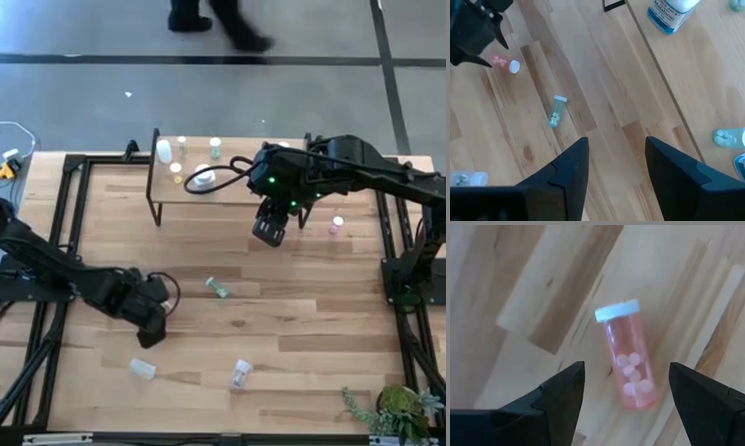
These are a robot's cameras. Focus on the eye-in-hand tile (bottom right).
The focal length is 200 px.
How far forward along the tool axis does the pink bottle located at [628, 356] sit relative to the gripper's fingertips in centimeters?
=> 2.3
